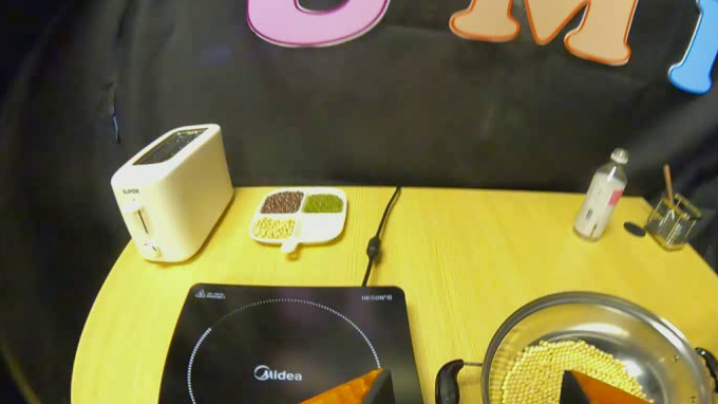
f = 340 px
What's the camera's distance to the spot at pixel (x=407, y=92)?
54.2 centimetres
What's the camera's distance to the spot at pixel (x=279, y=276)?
45.5 centimetres
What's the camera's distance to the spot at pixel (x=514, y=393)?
24.9 centimetres
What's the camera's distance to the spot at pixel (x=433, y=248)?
49.4 centimetres
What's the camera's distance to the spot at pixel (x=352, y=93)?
56.0 centimetres
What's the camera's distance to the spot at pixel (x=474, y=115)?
54.5 centimetres
